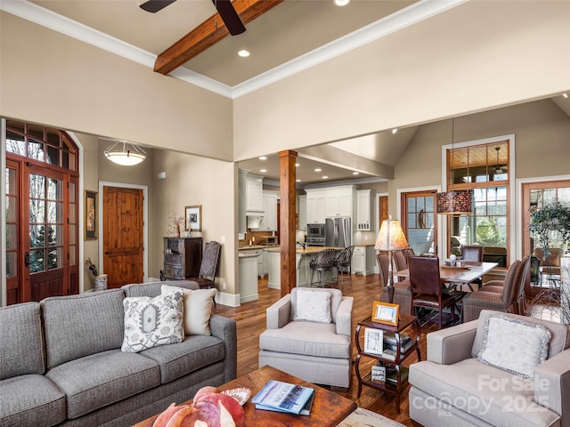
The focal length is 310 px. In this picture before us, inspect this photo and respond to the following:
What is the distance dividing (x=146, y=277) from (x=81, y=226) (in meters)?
2.02

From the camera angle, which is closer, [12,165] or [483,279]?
[12,165]

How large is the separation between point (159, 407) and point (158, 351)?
1.17ft

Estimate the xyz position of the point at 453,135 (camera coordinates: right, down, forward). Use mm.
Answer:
(3636, -1679, 6766)

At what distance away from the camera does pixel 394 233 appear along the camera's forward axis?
2.86 meters

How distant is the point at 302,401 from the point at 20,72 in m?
3.85

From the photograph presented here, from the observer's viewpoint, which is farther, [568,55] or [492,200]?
[492,200]

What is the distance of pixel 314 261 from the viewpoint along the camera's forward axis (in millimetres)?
6562

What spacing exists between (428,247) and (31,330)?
24.0ft

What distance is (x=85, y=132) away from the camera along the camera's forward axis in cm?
356

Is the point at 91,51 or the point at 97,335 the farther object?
the point at 91,51

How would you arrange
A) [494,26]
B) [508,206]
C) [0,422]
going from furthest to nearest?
[508,206] > [494,26] > [0,422]

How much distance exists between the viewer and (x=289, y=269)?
14.6 feet

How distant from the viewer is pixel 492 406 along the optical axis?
1.74m

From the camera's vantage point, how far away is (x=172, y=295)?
2.58 meters

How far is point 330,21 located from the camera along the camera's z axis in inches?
132

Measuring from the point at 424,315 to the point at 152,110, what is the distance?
4790 millimetres

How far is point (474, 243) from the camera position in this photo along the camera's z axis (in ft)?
21.6

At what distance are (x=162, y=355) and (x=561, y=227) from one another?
5564 millimetres

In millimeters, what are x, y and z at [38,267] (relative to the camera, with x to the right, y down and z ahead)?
(-3467, 759, 4422)

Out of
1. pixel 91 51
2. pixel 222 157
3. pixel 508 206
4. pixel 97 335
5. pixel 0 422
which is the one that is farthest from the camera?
pixel 508 206

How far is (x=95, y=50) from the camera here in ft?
11.8

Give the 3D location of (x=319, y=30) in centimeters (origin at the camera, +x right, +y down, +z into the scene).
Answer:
(38, -205, 351)
